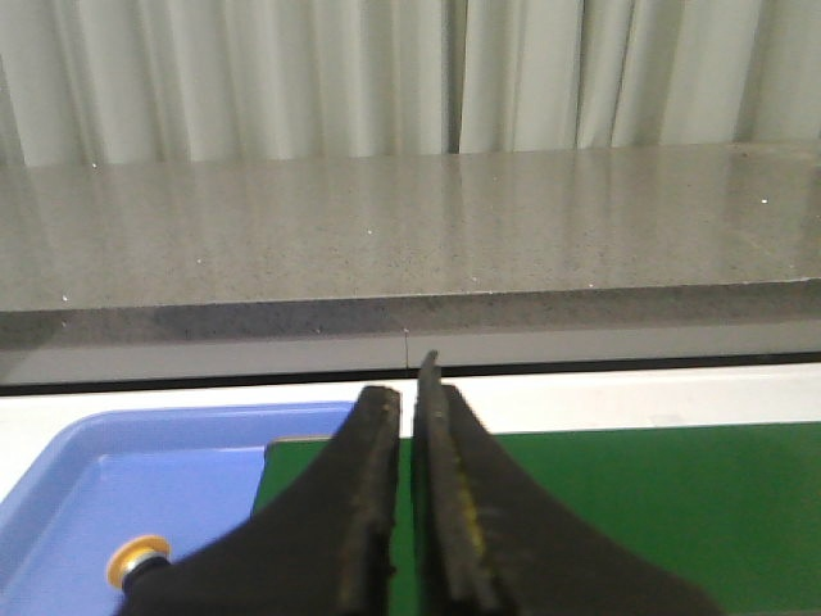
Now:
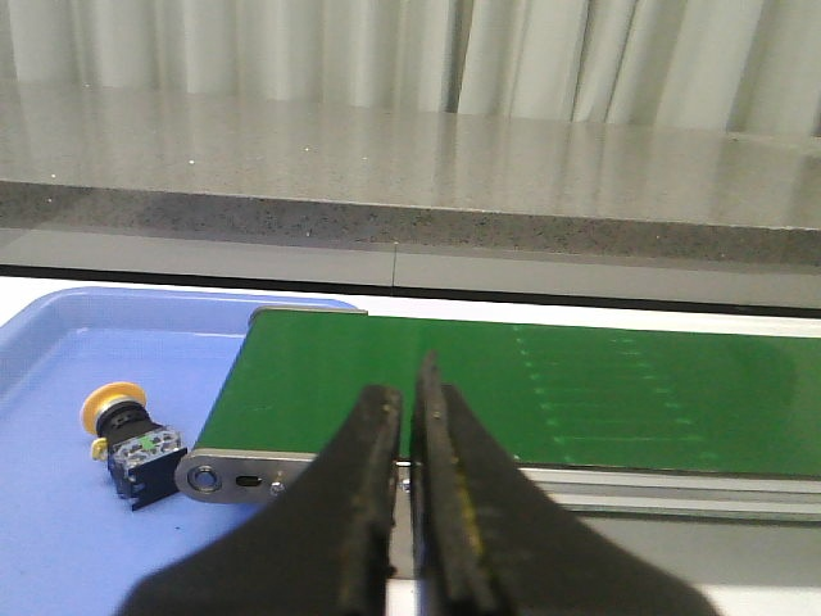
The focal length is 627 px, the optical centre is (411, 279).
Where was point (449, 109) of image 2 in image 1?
[451, 148]
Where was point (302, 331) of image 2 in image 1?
hidden
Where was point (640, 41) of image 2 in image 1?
[637, 63]
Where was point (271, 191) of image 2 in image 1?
[279, 291]
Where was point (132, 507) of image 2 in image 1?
out of view
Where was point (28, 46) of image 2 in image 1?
[33, 133]
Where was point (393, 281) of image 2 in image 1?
[406, 364]
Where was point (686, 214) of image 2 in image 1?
[698, 273]
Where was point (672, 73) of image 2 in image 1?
[673, 91]
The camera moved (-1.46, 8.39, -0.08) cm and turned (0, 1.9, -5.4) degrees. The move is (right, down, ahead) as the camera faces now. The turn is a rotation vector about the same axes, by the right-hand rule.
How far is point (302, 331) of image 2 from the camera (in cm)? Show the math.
Same point in image 1: hidden, so can't triangulate
Estimated depth ≈ 41.6 cm
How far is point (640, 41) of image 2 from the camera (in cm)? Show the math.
Same point in image 1: (637, 63)
Lens distortion: small
With the camera's turn undone = (637, 63) rotated by (0, -1.9, 5.4) degrees = (633, 87)
Disparity in y = 87 − 41 = 46 px
Pixels from centre = 87 − 279 = -192 px
Depth = (focal length × move down − pixels from centre × move ahead) / disparity = (627 × 8.39 − (-192) × (-0.08)) / 46 = (5260.53 − 15.36) / 46 = 5245.17 / 46 = 114.0 cm
